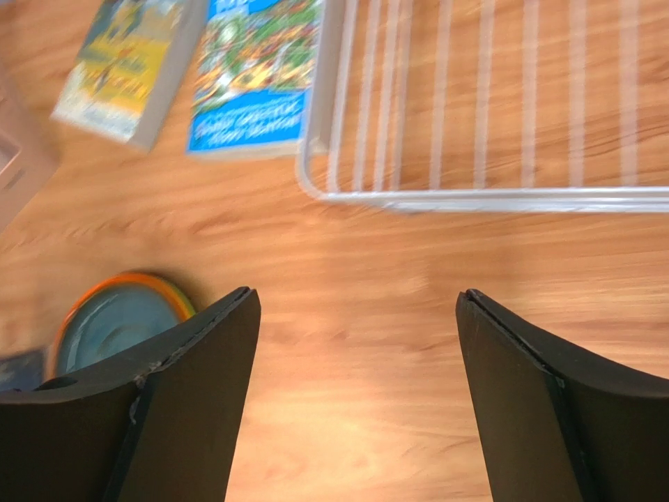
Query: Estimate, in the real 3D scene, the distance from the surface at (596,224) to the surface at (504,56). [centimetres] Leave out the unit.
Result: 14.4
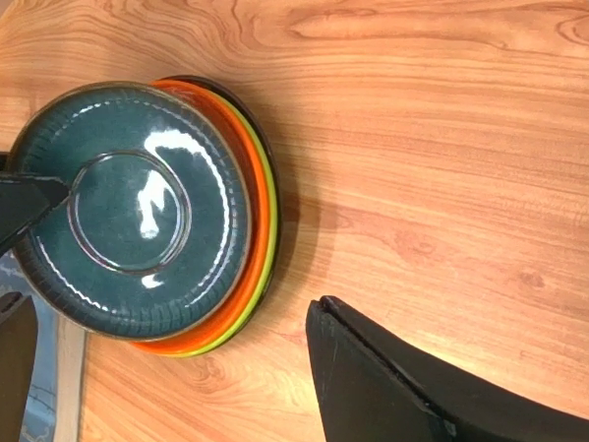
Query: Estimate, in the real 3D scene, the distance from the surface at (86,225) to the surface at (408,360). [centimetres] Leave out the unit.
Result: 27.0
